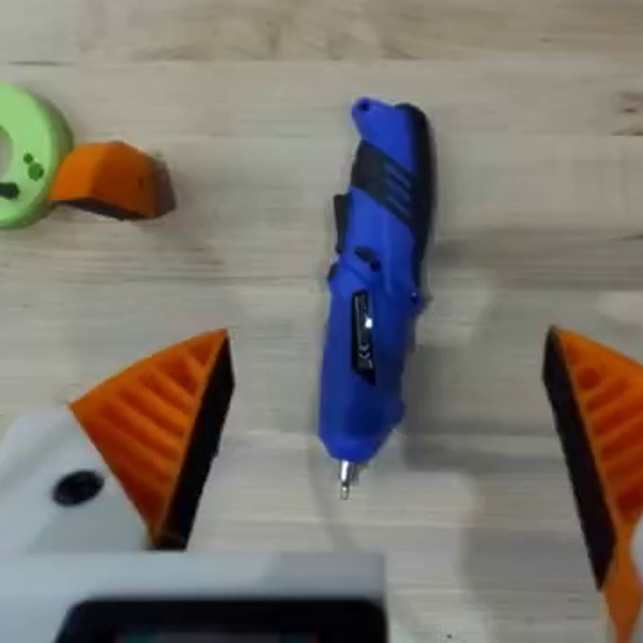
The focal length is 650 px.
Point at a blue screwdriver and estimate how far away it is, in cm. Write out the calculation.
Location: (384, 211)
Edges: (355, 479), (394, 106)
Size in pixels = √((394 - 355)² + (479 - 106)²) = 375 px
Physical size ≈ 21.9 cm
Distance from the camera = focal length · physical size / size in pixels = 650 · 21.9 / 375 = 38.0 cm
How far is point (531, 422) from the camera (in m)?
0.393
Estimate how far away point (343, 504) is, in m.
0.401
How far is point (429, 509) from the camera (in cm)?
39.8
